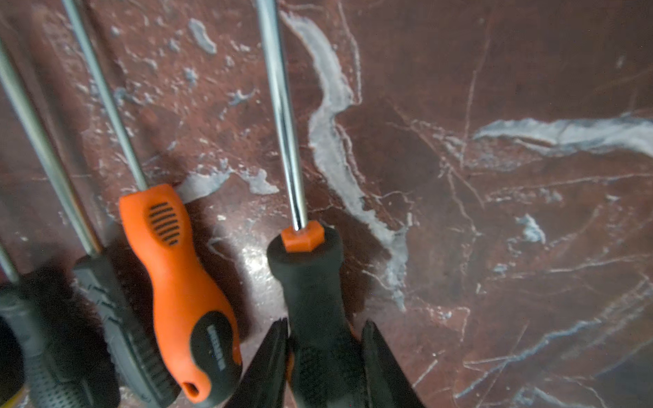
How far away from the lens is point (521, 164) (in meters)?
0.085

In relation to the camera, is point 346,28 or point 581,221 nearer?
point 346,28

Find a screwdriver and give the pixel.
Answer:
[312,282]

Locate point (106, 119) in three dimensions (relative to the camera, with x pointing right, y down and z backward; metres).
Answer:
(-0.078, -0.028, -0.080)

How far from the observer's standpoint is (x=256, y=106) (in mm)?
78

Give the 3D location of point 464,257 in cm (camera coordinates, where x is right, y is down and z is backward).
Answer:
(5.7, 2.0, -9.7)

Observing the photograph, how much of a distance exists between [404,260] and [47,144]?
0.134 m

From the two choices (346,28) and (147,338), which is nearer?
(346,28)

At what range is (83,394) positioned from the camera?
10.0 centimetres

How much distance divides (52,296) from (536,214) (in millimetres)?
199

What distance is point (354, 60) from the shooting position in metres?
0.074

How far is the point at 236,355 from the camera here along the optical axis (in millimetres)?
97

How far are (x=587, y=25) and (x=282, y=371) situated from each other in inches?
5.55

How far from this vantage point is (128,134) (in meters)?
0.077

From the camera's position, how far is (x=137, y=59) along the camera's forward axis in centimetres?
7.4

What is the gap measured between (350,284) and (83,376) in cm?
12.3

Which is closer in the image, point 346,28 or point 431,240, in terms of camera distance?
point 346,28

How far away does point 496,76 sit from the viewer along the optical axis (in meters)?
0.075
